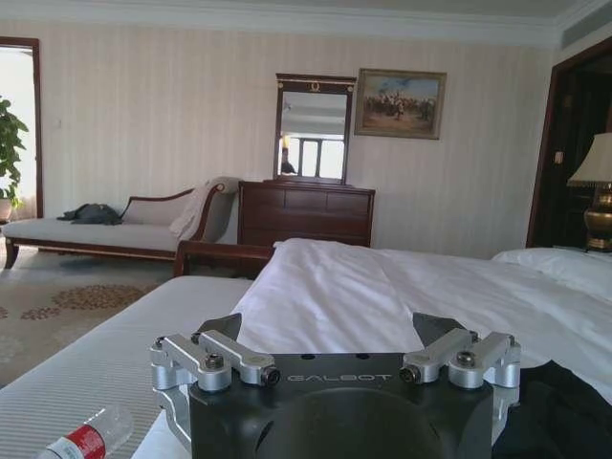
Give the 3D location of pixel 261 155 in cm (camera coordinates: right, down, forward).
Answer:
(-45.0, -76.7, 364.4)

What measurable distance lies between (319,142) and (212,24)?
58.49 inches

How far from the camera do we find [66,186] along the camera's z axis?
3761mm

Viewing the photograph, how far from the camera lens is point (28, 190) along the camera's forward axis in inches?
176.36

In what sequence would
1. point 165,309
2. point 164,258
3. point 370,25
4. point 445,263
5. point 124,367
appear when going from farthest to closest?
point 370,25, point 164,258, point 445,263, point 165,309, point 124,367

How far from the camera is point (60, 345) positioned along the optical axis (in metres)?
1.876

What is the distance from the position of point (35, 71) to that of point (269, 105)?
230.0 centimetres

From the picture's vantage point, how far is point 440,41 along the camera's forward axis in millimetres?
3443

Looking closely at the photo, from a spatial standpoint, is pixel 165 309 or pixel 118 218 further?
pixel 118 218

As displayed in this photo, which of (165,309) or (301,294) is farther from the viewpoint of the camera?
(165,309)

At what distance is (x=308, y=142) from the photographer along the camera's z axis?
3569 millimetres

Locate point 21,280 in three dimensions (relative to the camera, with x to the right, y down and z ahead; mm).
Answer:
(-2211, 354, 2880)

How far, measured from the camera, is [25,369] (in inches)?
64.29

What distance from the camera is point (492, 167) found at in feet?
11.723

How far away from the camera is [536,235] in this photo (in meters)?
3.481

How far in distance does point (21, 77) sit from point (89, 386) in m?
4.579

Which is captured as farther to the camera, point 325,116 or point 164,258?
point 325,116

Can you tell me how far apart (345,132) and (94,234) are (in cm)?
237.1

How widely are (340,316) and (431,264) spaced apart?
0.701 metres

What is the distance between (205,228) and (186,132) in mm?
1164

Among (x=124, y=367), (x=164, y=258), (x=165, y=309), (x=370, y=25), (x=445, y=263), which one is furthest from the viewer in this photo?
(x=370, y=25)

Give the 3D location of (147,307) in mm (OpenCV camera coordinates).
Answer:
(-544, 247, 1273)

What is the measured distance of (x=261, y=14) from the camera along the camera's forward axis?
347.4cm
